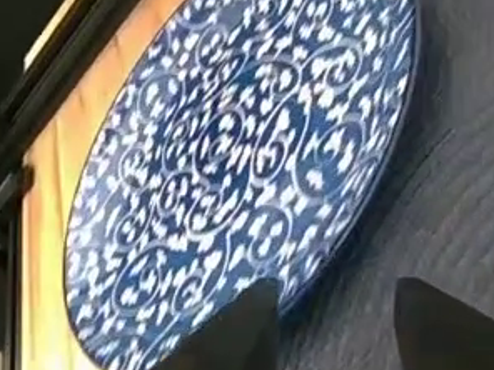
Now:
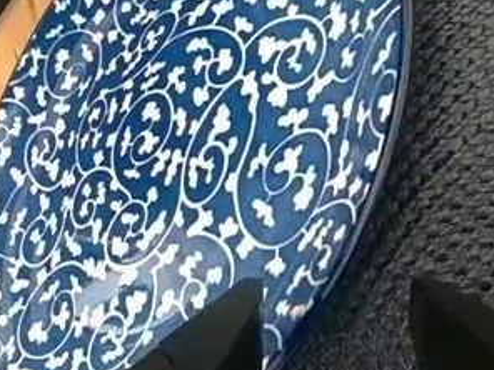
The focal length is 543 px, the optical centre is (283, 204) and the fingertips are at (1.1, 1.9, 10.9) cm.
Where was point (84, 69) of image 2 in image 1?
[170, 99]
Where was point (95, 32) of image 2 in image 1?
[180, 71]
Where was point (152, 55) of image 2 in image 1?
[227, 83]
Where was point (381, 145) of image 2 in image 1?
[395, 112]
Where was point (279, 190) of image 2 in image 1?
[327, 161]
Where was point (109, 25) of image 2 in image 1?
[191, 65]
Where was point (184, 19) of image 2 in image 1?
[253, 55]
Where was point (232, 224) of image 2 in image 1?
[291, 191]
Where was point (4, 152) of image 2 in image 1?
[102, 165]
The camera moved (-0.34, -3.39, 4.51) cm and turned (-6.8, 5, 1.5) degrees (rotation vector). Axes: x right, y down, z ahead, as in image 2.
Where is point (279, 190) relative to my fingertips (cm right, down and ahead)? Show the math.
Match in image 1: (327, 161)
Lens distortion: small
With the camera's turn undone = (327, 161) rotated by (6.8, -5, -1.5) degrees = (278, 95)
Shift in y = 95 - 190 = -95 px
Pixels from centre = 95 - 204 = -109 px
Depth = (focal length × move down - pixels from centre × move ahead) / shift = (543 × (-3.39) - (-109) × 4.51) / (-95) = (-1840.77 - (-491.59)) / (-95) = -1349.18 / (-95) = 14.2 cm
Right of the camera = (x - centre x) × depth / focal length = (279 - 283) × 14.2 / 543 = -0.1 cm
Down from the camera = (y - centre y) × depth / focal length = (190 - 204) × 14.2 / 543 = -0.4 cm
From the fingertips = (right, down, depth) - fingertips = (-0.1, -0.4, 14.2) - (1.1, 1.9, 10.9) = (-1.2, -2.3, 3.3) cm
Between the fingers? no
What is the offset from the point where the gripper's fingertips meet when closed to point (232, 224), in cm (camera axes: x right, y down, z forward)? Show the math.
Match in image 1: (291, 191)
Lens distortion: small
With the camera's turn undone = (291, 191) rotated by (6.8, -5, -1.5) degrees = (242, 126)
Shift in y = 126 - 224 = -98 px
Pixels from centre = 126 - 204 = -78 px
Depth = (focal length × move down - pixels from centre × move ahead) / shift = (543 × (-3.39) - (-78) × 4.51) / (-98) = (-1840.77 - (-351.78)) / (-98) = -1488.99 / (-98) = 15.2 cm
Right of the camera = (x - centre x) × depth / focal length = (232 - 283) × 15.2 / 543 = -1.4 cm
Down from the camera = (y - centre y) × depth / focal length = (224 - 204) × 15.2 / 543 = 0.6 cm
From the fingertips = (right, down, depth) - fingertips = (-1.4, 0.6, 15.2) - (1.1, 1.9, 10.9) = (-2.5, -1.3, 4.3) cm
Between the fingers? no
